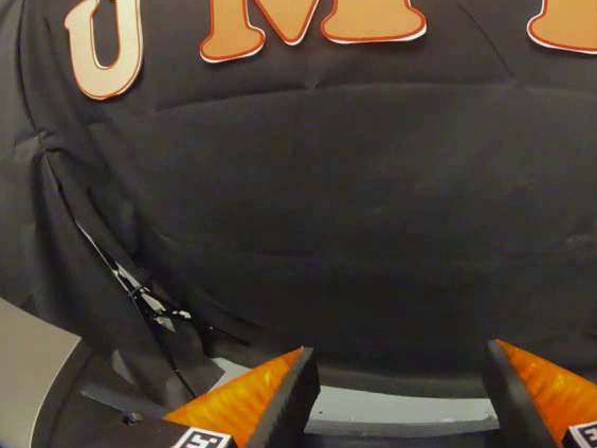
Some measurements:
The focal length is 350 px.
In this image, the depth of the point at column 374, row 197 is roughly 629 mm.
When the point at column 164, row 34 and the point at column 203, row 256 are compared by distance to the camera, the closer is the point at column 164, row 34.
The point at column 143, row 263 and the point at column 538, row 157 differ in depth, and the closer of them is the point at column 538, row 157.
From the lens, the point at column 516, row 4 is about 361 mm away.
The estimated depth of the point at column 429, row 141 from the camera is 539 mm.
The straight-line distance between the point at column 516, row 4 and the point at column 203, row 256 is 930 mm.
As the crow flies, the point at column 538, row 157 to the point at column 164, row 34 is 766 mm.
